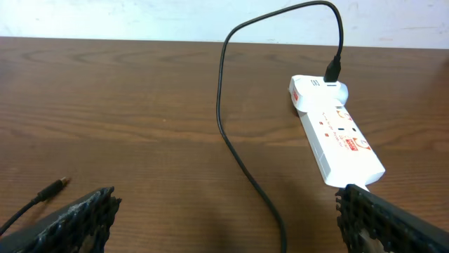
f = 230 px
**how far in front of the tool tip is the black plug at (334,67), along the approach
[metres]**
0.231 m

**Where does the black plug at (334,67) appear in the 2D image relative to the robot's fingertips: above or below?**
Above

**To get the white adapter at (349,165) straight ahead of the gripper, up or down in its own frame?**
Down

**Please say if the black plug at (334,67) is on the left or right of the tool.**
Right

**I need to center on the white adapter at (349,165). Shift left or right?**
Right

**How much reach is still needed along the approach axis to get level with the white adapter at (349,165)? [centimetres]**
12.6 cm

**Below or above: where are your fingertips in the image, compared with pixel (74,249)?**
Above

